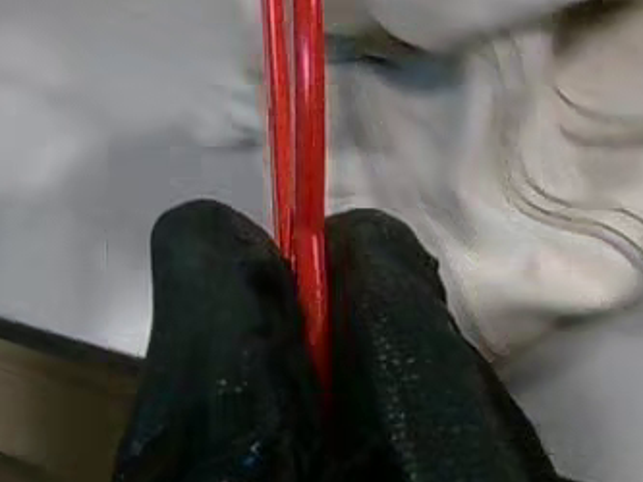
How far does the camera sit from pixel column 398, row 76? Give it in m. 0.23
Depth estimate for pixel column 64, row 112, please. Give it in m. 0.28
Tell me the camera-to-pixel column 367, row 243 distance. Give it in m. 0.08
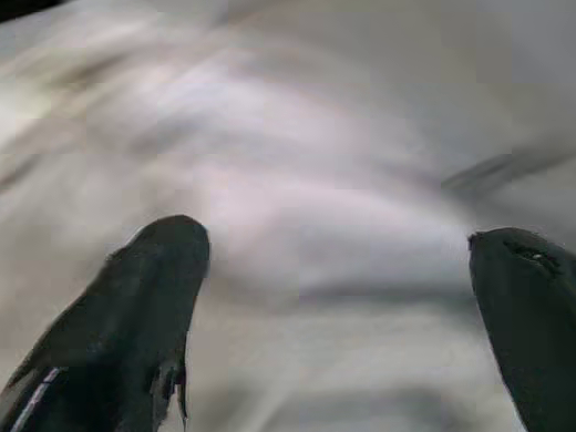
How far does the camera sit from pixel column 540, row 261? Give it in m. 0.07
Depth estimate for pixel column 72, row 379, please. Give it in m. 0.06
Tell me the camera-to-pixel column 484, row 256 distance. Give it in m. 0.09
